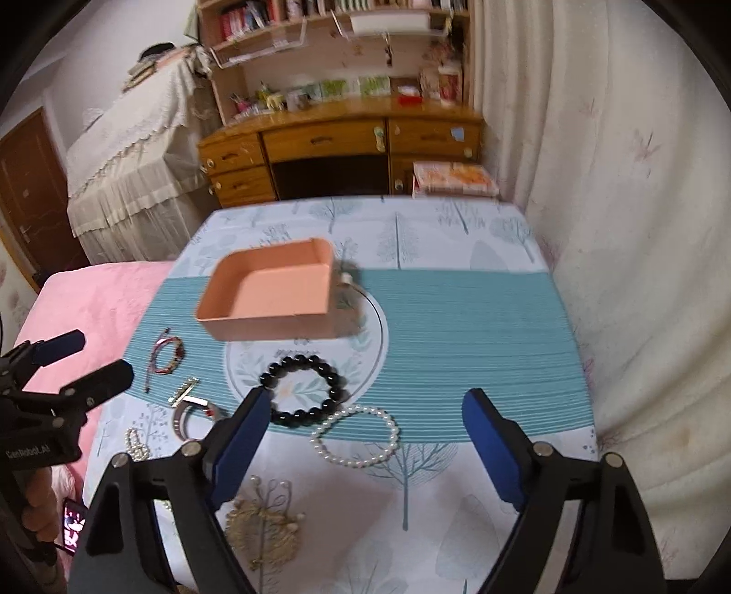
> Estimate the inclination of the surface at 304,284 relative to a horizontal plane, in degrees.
2°
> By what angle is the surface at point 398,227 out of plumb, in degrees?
90°
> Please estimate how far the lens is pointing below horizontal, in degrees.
49°
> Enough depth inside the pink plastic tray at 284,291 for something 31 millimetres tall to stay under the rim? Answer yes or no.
yes
